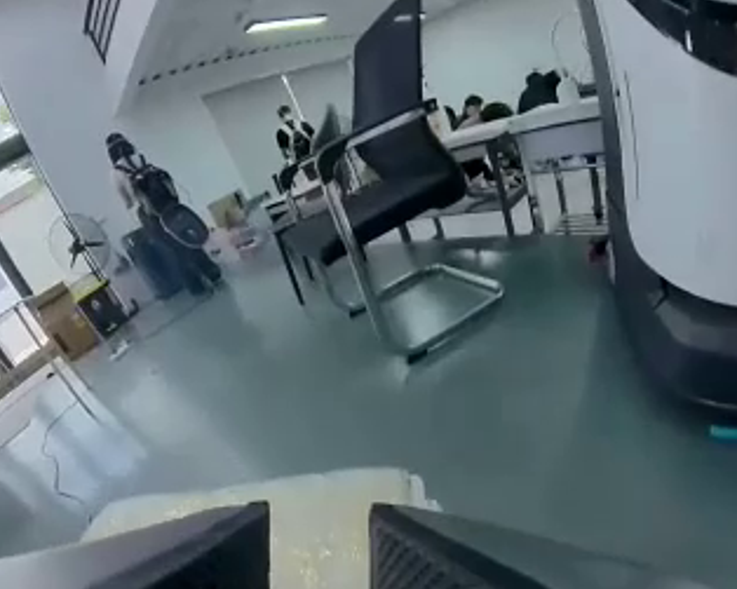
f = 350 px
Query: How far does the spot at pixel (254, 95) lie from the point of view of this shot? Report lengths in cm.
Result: 557.3 centimeters
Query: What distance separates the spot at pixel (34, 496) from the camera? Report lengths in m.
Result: 1.023 meters
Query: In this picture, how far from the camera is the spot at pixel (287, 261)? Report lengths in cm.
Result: 176.7 centimeters
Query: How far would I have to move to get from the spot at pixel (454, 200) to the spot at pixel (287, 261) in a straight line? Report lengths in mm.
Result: 992 millimeters
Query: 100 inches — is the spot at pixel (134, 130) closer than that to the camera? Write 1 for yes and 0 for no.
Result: 0
